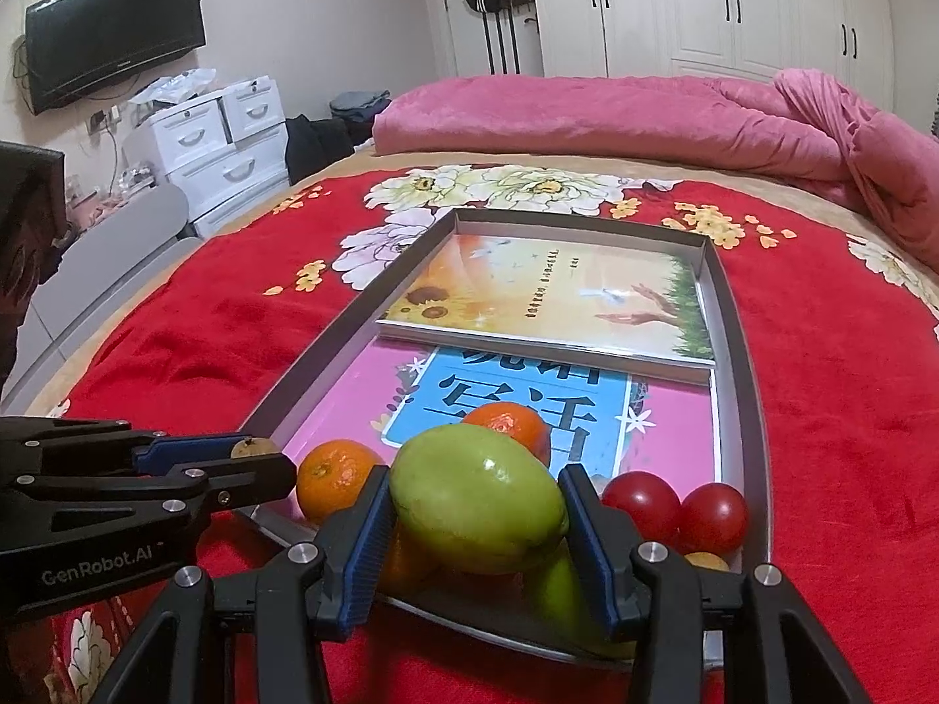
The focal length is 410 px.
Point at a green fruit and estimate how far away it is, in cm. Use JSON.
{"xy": [475, 496], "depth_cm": 9.4}
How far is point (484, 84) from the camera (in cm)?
70.8
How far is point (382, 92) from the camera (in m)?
1.844
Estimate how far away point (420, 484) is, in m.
0.101
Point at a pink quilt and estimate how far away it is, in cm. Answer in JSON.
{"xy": [746, 126], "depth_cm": 47.0}
